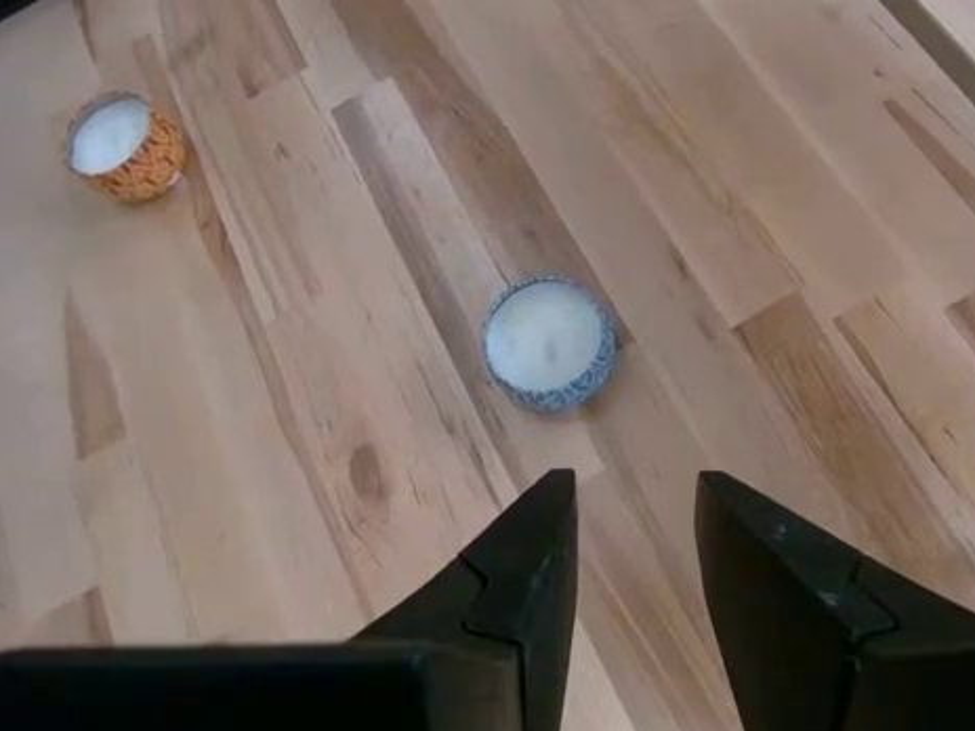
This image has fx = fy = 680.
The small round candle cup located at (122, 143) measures 0.069 m across.
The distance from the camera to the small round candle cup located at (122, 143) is 0.393 m.
